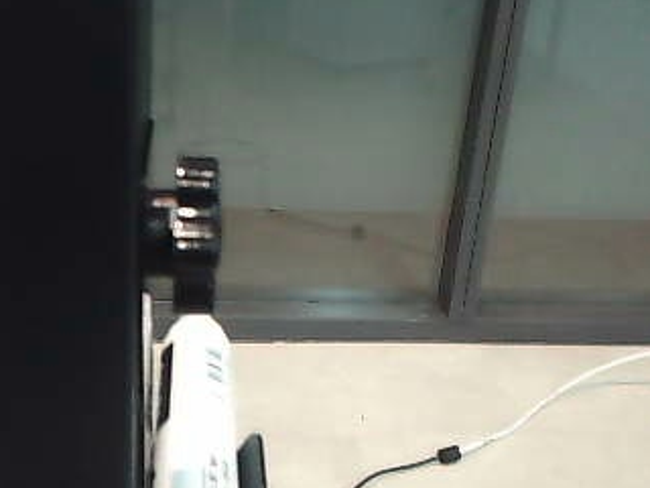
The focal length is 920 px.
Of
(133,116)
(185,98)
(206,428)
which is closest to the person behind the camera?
(133,116)

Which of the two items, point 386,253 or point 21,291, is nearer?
point 21,291

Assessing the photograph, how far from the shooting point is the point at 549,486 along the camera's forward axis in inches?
60.71

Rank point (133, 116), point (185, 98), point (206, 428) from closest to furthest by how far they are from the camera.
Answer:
point (133, 116)
point (206, 428)
point (185, 98)

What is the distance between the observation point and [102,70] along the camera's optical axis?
105 millimetres

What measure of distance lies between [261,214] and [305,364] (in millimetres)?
304

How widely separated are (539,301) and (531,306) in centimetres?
1.8

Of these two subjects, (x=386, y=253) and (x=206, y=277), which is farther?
(x=386, y=253)

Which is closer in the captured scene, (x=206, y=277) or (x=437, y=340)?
(x=206, y=277)

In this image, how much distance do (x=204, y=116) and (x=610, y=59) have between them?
732 mm

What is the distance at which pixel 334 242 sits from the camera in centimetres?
179.8

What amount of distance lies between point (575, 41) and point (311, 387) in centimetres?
78.1

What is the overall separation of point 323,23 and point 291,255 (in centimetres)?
45.2

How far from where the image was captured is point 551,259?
185.4 centimetres

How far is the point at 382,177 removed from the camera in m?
1.746

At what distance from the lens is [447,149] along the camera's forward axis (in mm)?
1734

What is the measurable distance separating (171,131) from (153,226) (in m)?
1.565

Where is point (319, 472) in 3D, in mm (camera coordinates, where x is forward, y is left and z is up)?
(1513, 8, -377)

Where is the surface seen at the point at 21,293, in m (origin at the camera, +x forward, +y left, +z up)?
(0.116, 0.038, -0.006)

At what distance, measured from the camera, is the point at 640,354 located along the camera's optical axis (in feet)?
6.404

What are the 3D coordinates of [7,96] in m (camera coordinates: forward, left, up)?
(0.105, 0.036, 0.017)

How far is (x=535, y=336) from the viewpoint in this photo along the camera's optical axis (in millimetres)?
1907

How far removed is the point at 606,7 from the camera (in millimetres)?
1628
